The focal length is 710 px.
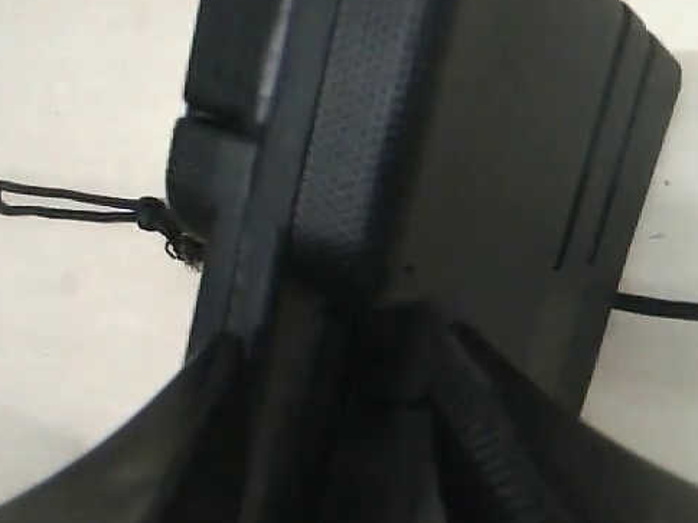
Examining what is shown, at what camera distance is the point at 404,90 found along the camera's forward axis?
0.346 feet

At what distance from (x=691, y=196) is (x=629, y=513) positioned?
24.8cm

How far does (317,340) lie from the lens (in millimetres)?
121

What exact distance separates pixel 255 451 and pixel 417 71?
6.6 centimetres

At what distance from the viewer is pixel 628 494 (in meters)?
0.070

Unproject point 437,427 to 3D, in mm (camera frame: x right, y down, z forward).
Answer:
(14, 26, 113)

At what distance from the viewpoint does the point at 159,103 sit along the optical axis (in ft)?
1.341

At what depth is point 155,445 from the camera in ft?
0.262

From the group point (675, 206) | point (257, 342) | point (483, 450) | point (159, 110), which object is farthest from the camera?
point (159, 110)

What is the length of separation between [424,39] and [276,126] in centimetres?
2.7

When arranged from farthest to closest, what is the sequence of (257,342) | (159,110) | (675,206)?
1. (159,110)
2. (675,206)
3. (257,342)

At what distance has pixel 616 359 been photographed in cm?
29.9

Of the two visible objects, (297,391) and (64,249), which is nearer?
(297,391)

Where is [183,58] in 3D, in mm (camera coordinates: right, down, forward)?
(-95, -117, 399)

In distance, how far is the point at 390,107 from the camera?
106 mm

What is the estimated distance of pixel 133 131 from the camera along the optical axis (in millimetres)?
419

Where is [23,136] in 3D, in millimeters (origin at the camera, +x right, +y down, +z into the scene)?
(-218, -84, 464)

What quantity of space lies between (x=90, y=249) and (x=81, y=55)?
124mm

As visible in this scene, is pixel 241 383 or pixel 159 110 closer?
pixel 241 383

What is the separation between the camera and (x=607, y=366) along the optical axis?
0.986ft

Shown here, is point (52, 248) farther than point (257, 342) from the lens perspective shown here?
Yes

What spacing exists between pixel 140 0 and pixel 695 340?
0.343 meters

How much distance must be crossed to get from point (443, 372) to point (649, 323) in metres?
0.213
